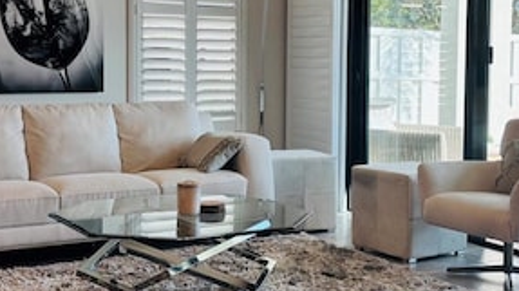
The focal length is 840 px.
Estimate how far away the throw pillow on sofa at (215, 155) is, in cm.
523.8
